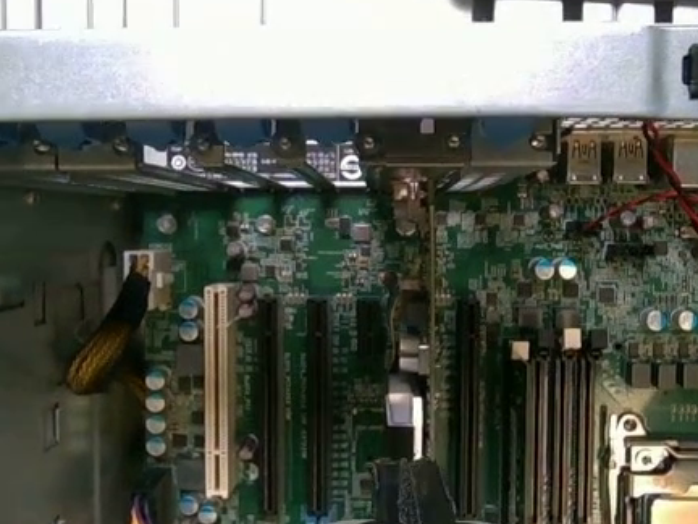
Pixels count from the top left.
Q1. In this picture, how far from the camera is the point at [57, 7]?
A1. approx. 28.6 cm

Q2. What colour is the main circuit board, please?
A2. Green

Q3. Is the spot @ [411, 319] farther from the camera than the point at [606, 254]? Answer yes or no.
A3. no

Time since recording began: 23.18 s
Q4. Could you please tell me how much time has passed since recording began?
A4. 23.18 s

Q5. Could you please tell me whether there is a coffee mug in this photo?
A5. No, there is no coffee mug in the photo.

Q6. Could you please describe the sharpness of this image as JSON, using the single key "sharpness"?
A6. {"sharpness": "slightly soft"}

